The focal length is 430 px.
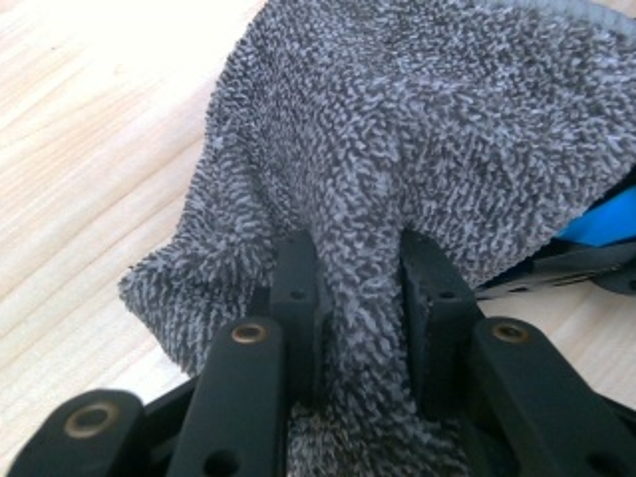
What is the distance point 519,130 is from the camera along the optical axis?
3.75 inches

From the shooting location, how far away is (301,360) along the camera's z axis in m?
0.074

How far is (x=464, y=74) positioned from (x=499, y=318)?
0.064m

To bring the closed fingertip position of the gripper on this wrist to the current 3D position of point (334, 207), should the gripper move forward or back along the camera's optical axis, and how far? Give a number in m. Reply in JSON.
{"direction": "back", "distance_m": 0.024}

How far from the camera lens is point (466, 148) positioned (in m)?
0.092

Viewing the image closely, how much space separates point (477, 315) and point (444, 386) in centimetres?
1.4

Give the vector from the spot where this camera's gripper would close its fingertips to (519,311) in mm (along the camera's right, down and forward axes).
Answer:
(59, 17, 32)

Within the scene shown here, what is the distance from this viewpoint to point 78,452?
1.97 inches

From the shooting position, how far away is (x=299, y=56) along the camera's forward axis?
0.112 meters

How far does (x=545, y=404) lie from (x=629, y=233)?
92mm

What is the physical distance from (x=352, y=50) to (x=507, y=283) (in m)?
0.073

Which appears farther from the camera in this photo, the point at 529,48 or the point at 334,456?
the point at 529,48

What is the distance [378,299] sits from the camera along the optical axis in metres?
0.082

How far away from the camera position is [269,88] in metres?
0.117

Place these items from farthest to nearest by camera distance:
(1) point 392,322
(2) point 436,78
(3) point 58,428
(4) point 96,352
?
(4) point 96,352 > (2) point 436,78 > (1) point 392,322 > (3) point 58,428

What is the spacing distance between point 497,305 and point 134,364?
12.5cm

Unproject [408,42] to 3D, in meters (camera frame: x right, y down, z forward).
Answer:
(0.024, -0.052, 0.114)

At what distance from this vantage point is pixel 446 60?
109 mm

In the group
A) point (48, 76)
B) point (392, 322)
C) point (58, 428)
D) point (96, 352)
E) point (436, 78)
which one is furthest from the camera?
point (48, 76)

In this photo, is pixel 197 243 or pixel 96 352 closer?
pixel 197 243

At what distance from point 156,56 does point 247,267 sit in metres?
0.130

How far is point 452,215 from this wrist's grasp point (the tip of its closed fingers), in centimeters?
3.0

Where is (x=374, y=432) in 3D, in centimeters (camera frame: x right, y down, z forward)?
(1.0, 3.5, 7.7)

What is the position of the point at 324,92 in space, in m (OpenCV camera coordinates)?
(0.002, -0.034, 0.100)

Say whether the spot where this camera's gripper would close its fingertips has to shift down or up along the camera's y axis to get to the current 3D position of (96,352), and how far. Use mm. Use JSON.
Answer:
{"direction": "down", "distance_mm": 32}

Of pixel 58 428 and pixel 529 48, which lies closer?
pixel 58 428

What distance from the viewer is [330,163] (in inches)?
3.64
